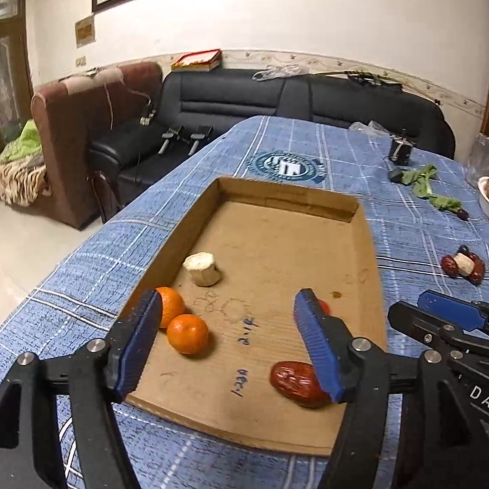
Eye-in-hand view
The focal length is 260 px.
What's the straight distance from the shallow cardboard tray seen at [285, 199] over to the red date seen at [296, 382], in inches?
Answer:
9.8 inches.
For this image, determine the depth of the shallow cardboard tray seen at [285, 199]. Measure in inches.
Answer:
13.9 inches.
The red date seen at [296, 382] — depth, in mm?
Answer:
152 millimeters.
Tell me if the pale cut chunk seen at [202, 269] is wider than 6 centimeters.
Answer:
No.
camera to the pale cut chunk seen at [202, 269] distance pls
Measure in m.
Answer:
0.241 meters.
